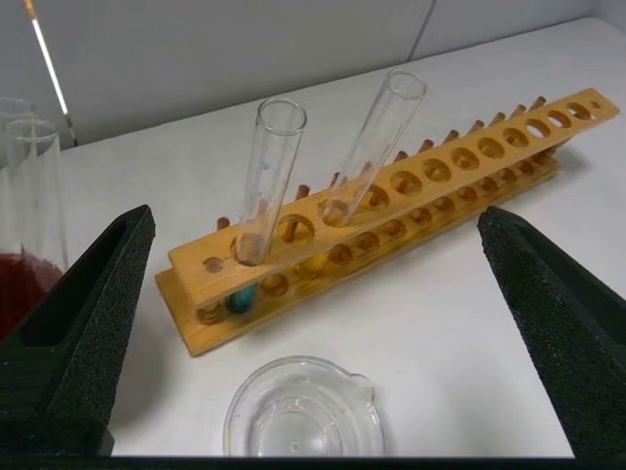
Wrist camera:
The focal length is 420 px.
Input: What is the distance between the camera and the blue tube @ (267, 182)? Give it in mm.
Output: It's 174 mm away.
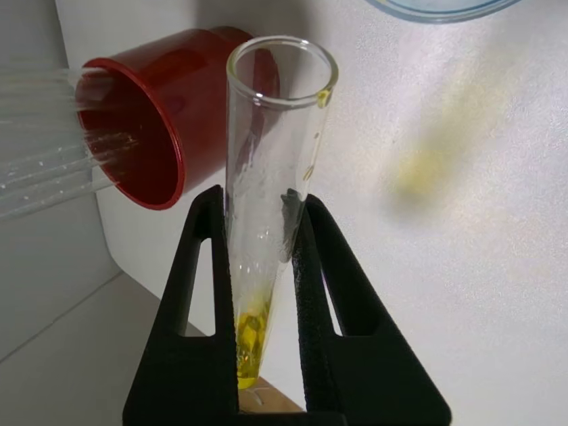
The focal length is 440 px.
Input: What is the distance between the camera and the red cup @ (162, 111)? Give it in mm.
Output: It's 187 mm away.
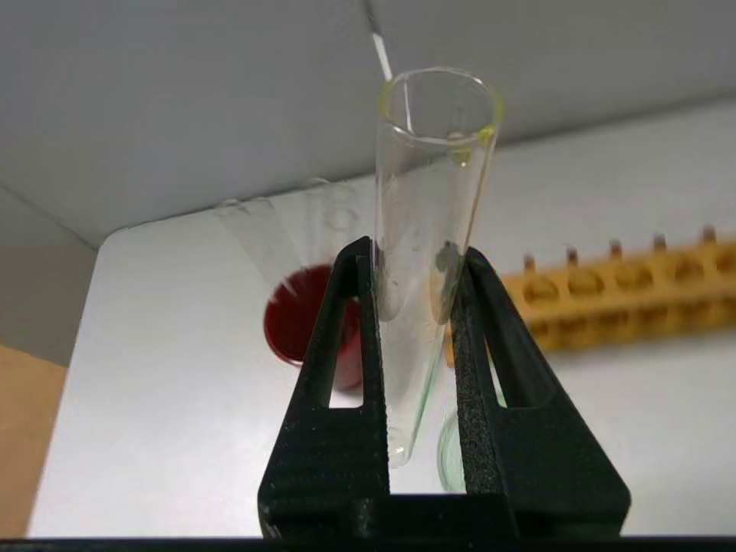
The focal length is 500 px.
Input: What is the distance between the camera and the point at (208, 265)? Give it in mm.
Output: It's 538 mm away.
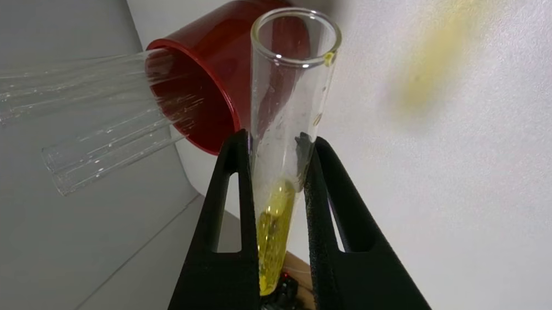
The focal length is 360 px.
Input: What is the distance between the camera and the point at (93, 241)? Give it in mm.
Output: It's 458 mm away.
